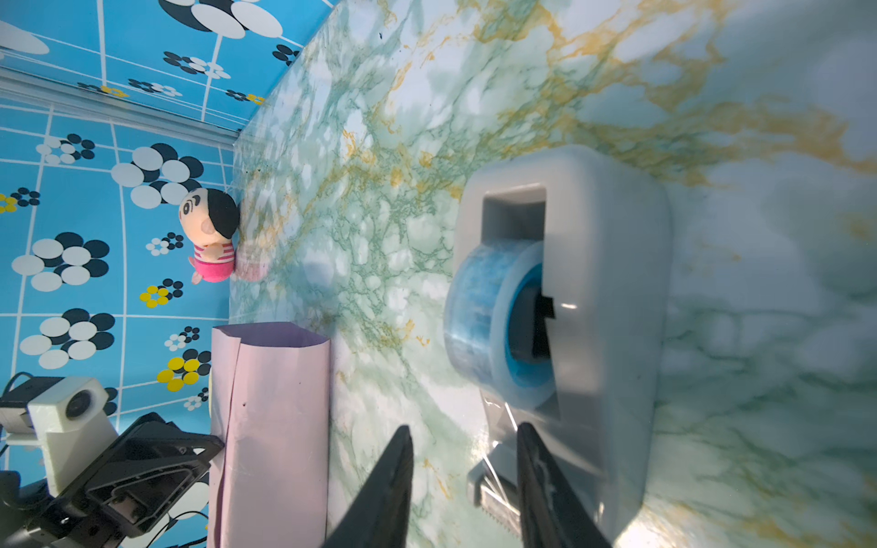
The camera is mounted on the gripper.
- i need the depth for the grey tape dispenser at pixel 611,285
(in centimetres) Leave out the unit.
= 7.7
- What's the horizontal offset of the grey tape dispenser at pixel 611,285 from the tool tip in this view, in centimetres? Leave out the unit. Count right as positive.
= +3.8
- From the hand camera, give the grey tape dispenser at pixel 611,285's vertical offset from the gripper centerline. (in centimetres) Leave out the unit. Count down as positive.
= -5.0
